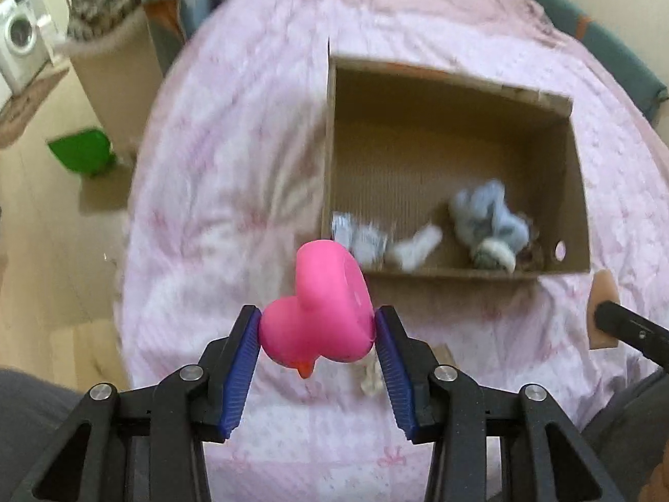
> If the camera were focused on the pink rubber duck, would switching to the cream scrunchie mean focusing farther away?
Yes
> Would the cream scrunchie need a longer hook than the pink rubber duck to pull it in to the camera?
Yes
